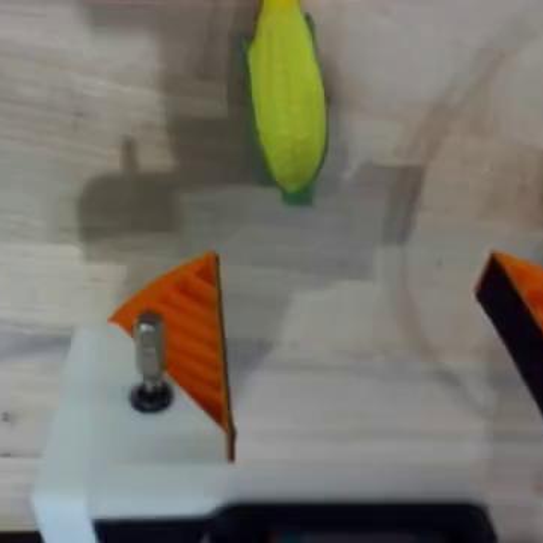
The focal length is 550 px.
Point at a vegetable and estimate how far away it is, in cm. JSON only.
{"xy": [287, 97], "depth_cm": 26.2}
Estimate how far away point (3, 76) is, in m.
0.258
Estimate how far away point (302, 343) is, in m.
0.330
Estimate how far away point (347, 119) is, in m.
0.297
